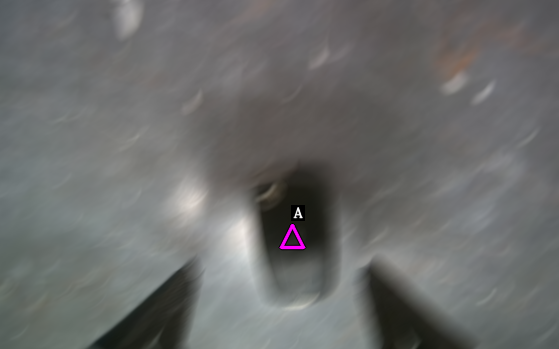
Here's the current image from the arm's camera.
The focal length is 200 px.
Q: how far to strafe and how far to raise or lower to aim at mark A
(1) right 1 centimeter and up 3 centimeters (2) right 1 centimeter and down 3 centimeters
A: (1)
